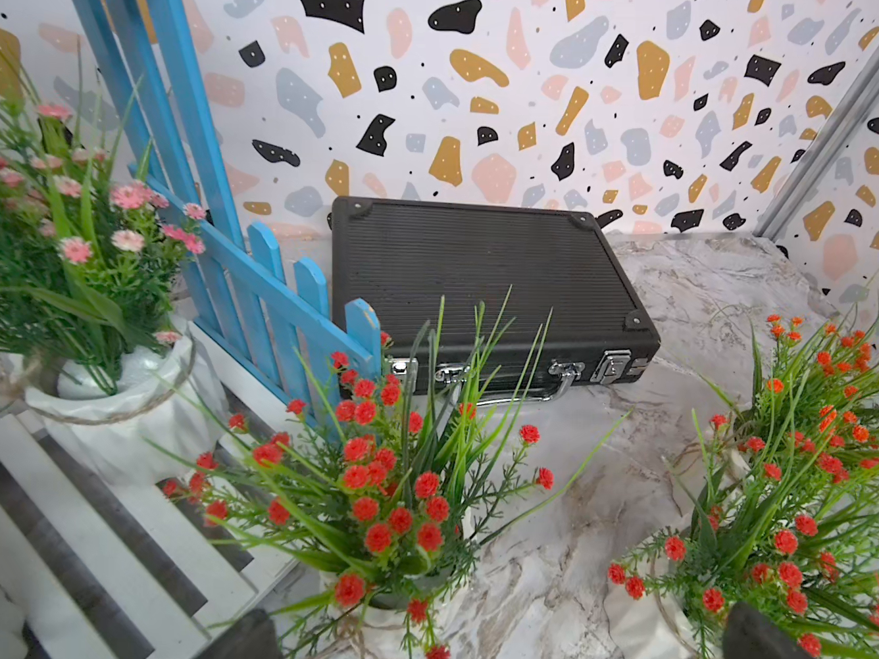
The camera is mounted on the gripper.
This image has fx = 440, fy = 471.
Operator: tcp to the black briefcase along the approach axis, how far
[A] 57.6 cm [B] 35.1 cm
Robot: B
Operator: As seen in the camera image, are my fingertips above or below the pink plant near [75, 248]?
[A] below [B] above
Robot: A
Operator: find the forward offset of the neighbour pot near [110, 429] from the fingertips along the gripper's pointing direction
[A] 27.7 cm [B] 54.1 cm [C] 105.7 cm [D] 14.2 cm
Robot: D
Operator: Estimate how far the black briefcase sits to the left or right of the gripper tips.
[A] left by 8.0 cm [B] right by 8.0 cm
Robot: A
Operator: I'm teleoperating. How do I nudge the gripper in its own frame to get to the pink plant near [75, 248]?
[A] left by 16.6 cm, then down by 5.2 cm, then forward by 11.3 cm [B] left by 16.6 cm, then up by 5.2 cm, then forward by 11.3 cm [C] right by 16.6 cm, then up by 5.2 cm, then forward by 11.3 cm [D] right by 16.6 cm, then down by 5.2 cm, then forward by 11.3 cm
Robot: B
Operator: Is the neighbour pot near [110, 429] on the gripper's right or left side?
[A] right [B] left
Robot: B
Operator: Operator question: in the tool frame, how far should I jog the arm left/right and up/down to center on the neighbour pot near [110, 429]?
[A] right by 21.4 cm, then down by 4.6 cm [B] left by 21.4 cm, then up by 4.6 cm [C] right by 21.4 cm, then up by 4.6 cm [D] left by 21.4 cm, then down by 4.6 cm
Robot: D
